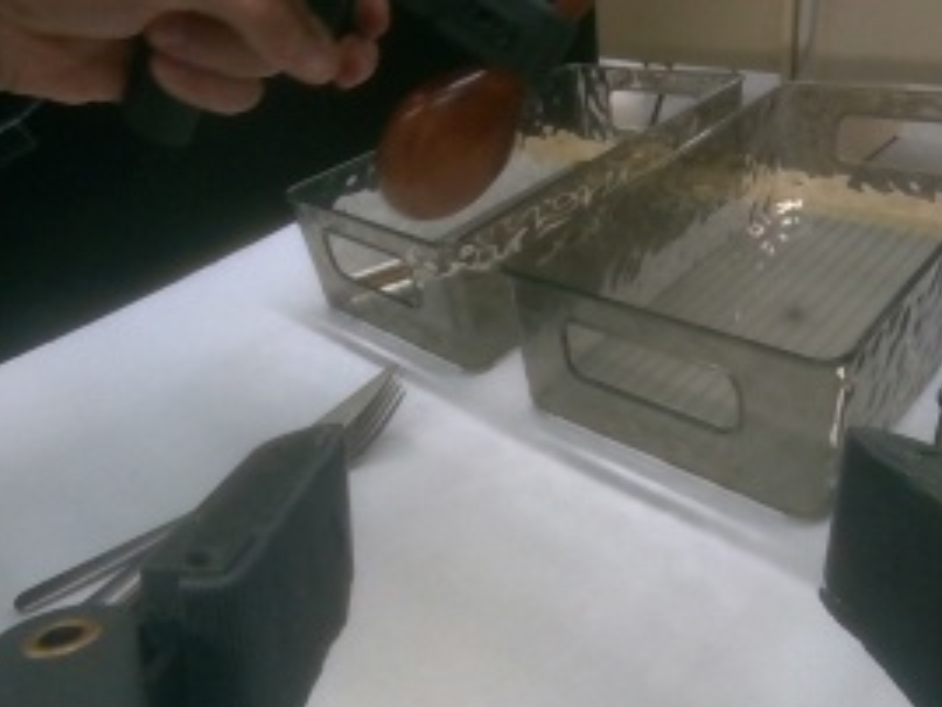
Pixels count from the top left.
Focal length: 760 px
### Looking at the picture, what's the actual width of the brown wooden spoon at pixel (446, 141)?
around 4.2cm

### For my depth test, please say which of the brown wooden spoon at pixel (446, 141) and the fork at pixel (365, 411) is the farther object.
the fork

